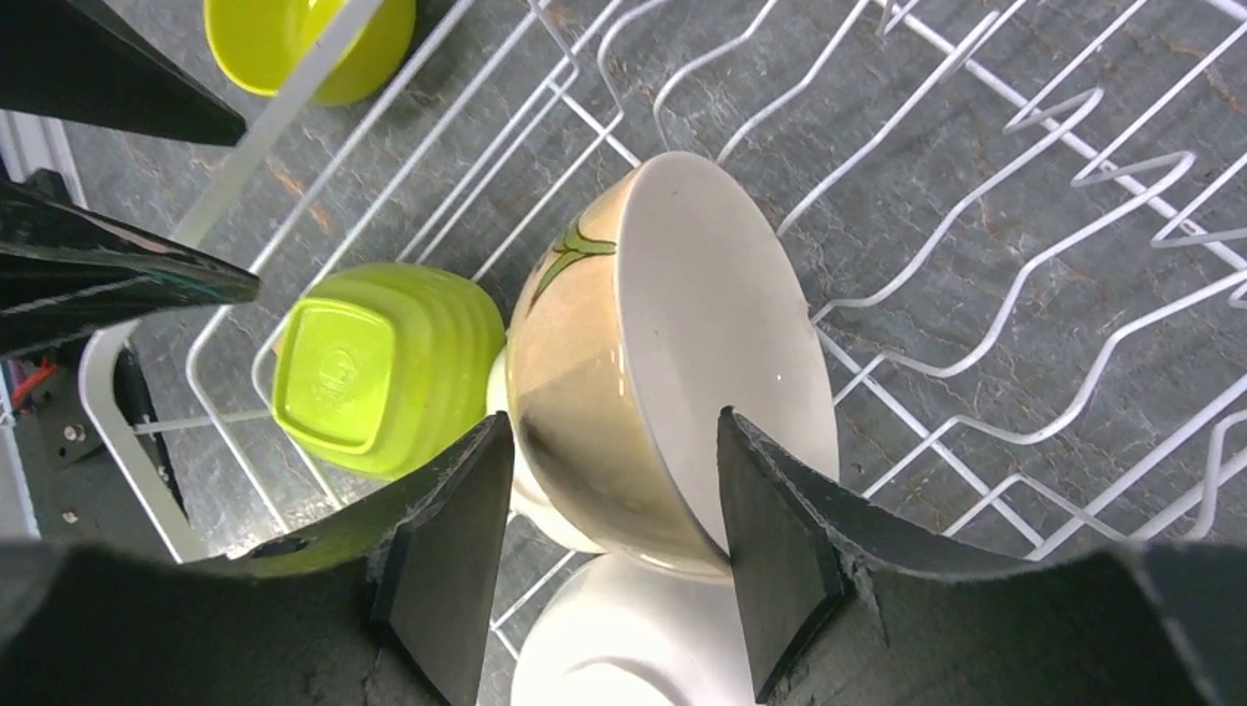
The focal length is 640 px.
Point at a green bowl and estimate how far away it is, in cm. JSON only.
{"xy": [391, 344], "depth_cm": 24.8}
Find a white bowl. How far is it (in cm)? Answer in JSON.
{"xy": [634, 643], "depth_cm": 21.3}
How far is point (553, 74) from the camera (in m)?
0.316
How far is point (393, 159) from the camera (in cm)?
34.5
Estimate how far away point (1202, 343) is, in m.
0.225
